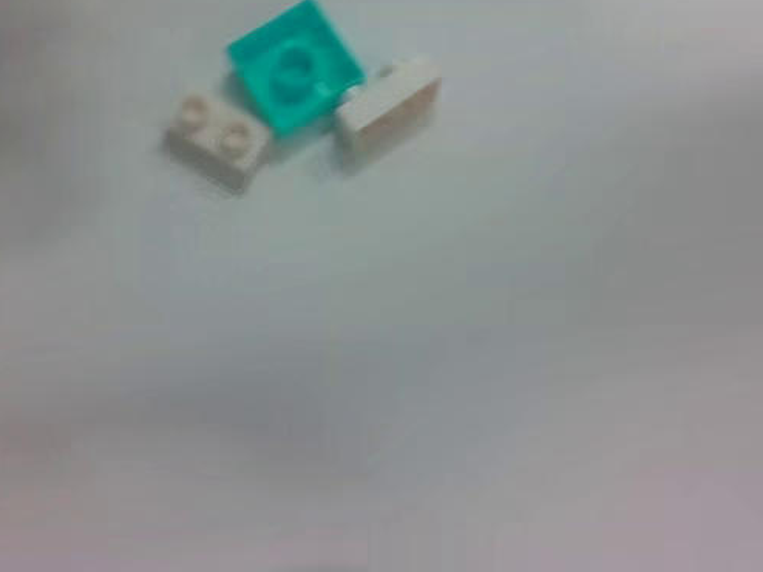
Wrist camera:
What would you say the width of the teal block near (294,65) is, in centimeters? Roughly 3.2 cm.
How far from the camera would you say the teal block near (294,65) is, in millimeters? Roughly 290 mm.
